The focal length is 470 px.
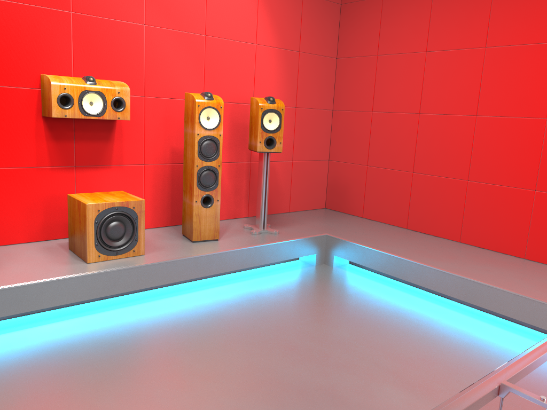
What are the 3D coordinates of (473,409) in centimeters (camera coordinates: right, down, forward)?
(34, 35, 82)

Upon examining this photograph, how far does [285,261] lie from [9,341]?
6.81 ft

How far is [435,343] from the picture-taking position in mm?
2580

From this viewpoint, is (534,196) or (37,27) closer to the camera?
(37,27)

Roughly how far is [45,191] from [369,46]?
9.83 ft

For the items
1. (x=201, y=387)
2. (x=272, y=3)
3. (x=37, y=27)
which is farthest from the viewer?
(x=272, y=3)

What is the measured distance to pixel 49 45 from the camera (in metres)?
3.01

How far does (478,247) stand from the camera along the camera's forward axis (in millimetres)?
3679

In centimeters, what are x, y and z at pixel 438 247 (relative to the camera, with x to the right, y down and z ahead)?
(126, 32, 361)

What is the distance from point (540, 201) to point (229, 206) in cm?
239

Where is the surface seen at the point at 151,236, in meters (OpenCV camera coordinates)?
(-0.89, 0.23, 3.47)

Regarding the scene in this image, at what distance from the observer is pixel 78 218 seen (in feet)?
9.32

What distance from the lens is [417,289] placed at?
340 centimetres

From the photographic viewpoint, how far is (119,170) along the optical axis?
3441 mm

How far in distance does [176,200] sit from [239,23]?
153cm

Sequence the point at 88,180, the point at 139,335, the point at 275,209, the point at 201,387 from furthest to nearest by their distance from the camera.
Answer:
the point at 275,209, the point at 88,180, the point at 139,335, the point at 201,387

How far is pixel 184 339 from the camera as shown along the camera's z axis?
2.46 meters

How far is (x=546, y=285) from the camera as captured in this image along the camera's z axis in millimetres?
2867

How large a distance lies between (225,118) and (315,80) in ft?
3.56

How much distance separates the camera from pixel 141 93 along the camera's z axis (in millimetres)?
3443

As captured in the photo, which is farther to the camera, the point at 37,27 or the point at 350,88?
the point at 350,88

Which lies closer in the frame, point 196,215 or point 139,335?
point 139,335

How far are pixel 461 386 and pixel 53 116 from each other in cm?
269
